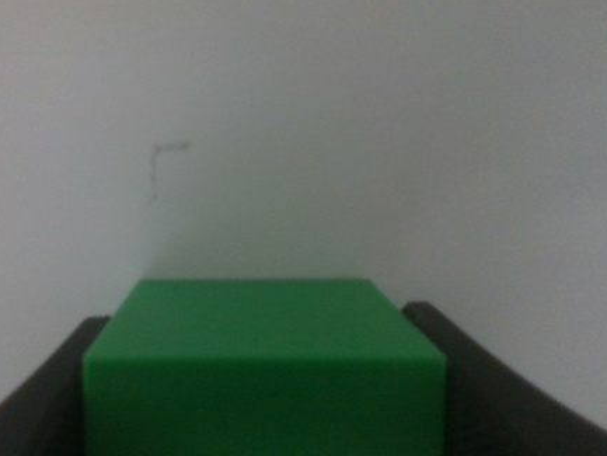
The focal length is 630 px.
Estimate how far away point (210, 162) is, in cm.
13.3
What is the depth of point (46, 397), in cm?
8.8
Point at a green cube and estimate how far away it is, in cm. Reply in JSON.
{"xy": [239, 366], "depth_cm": 9.5}
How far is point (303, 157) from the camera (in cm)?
13.3
